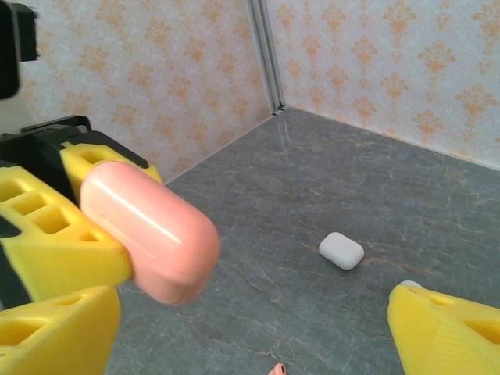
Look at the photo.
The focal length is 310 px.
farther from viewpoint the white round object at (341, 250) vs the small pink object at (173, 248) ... white round object
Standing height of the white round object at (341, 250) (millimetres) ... 21
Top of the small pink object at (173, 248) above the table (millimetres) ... 334
